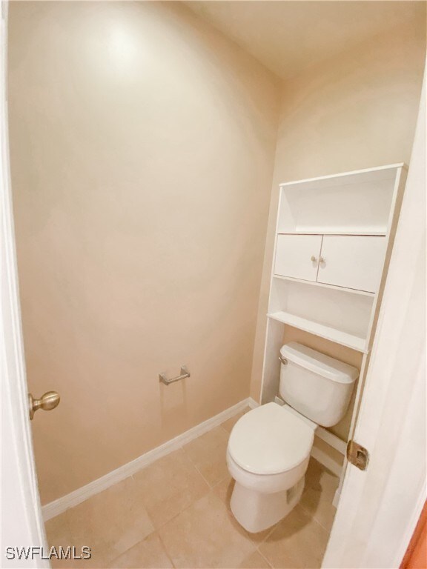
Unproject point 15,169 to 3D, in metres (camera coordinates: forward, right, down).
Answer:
(0.85, -0.74, -0.43)

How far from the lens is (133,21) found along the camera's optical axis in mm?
977

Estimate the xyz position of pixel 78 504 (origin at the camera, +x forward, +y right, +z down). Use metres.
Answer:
(1.22, -0.73, 1.20)

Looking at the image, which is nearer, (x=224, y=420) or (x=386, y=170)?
(x=386, y=170)

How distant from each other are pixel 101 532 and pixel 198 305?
123cm

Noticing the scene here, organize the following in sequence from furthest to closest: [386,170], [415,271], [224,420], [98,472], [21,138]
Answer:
[224,420] → [98,472] → [386,170] → [21,138] → [415,271]

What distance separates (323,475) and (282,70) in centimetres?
260

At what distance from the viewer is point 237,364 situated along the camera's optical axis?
1805 mm

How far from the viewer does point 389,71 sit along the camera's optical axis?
111 cm

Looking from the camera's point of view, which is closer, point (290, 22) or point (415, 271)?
point (415, 271)

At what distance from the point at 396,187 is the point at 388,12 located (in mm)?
814

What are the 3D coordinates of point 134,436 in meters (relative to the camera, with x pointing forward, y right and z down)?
(1.38, -0.48, 0.93)

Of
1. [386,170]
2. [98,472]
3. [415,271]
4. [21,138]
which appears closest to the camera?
[415,271]

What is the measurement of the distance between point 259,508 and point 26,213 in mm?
1714

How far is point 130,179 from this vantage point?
109 centimetres

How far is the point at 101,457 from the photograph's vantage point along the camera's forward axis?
4.18 ft

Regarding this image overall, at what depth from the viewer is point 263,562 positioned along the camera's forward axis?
1030 millimetres

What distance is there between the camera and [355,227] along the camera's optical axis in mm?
1271

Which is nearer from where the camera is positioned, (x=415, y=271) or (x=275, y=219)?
(x=415, y=271)

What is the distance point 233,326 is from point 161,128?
4.25ft

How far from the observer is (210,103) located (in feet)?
4.09

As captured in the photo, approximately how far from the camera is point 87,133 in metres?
0.96

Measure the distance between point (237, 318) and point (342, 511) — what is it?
1.20 m
